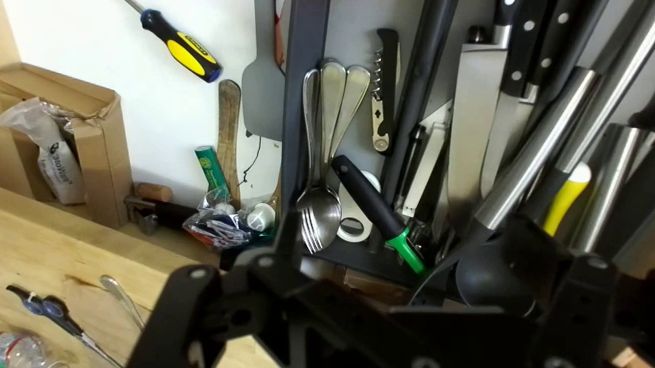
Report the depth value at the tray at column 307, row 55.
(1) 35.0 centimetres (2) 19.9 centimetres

(1)

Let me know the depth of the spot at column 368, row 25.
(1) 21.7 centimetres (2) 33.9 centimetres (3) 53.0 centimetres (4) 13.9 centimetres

(2)

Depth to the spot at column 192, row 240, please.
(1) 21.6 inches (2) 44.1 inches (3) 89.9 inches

(1)

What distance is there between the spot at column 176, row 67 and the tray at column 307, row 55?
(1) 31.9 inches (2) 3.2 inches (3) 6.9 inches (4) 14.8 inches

(3)

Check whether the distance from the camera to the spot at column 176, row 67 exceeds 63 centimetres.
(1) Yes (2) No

(2)

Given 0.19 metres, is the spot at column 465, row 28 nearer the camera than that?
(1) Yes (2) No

(2)

